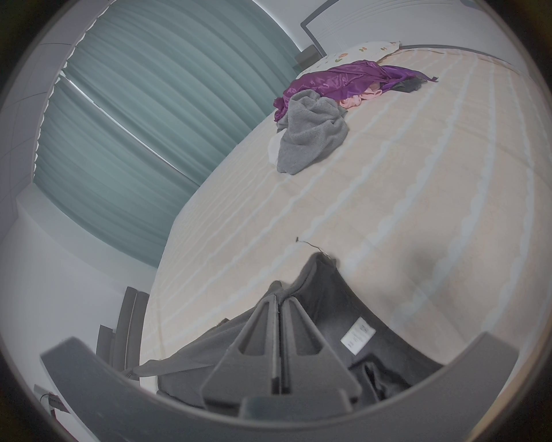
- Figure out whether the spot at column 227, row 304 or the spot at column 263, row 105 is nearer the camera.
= spot at column 227, row 304
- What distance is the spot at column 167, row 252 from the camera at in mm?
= 831
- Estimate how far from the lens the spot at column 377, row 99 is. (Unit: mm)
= 265
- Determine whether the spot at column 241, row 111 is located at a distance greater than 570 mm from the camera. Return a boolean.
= true
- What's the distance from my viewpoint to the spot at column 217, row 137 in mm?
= 1245
